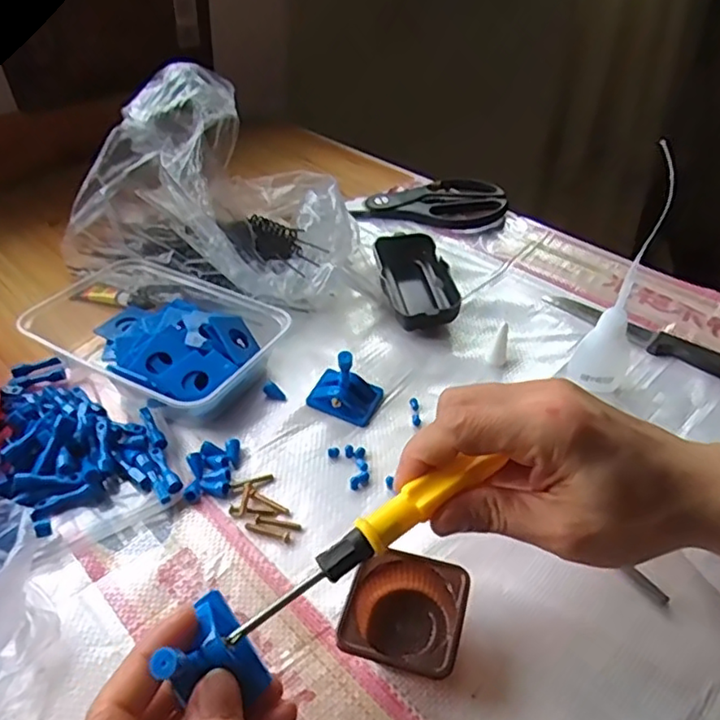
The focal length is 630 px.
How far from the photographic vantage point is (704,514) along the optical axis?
0.855 ft

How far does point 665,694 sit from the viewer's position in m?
0.283

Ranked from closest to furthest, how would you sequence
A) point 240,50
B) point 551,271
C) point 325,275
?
point 325,275
point 551,271
point 240,50

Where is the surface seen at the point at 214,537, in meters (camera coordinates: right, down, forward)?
(-0.081, 0.099, 0.352)

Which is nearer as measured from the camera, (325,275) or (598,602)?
(598,602)

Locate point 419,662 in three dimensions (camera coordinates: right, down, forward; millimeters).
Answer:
(26, 130, 271)

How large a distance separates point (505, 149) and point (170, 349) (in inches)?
49.15

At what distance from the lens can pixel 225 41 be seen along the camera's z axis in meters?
0.801

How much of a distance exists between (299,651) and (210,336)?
0.716ft

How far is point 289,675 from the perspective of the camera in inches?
11.58

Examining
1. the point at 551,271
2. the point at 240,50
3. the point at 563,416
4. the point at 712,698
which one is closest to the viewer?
the point at 563,416

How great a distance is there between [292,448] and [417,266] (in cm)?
21.6

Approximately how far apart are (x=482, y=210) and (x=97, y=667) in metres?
0.487

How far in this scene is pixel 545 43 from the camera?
1351mm

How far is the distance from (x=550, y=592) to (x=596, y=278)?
0.997 ft

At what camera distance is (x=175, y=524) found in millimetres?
362

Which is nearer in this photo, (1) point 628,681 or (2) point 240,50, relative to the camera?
(1) point 628,681

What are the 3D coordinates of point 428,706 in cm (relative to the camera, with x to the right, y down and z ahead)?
(3.1, 15.6, 28.3)

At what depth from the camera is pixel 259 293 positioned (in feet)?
1.576

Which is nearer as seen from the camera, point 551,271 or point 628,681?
point 628,681

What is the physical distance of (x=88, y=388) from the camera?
17.45 inches

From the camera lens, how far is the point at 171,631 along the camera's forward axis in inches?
9.45

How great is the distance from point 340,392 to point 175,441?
11.2 centimetres
